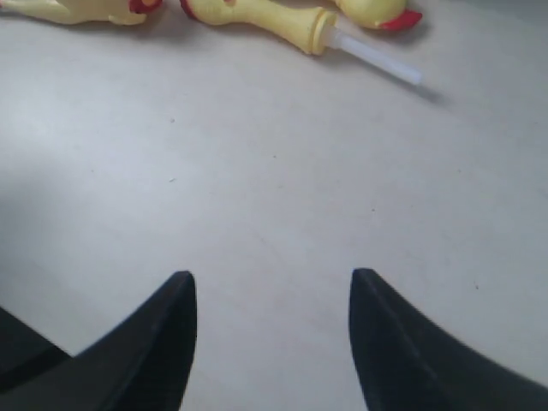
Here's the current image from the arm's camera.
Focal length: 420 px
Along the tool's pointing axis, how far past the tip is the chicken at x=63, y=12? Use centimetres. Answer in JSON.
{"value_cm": 36.8}
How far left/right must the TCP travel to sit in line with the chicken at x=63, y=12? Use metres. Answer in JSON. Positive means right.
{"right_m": -0.207}
